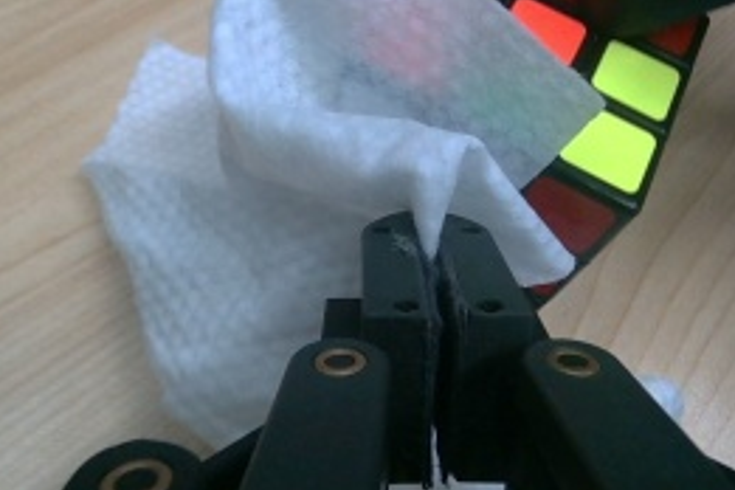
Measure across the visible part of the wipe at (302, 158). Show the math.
Real span ≈ 9.8 cm
Endpoints: (119, 250), (536, 43)
Apparent span = √((536 - 119)² + (250 - 43)²) = 466 px
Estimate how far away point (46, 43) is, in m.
0.170
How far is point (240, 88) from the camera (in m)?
0.098
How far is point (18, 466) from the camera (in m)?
0.120
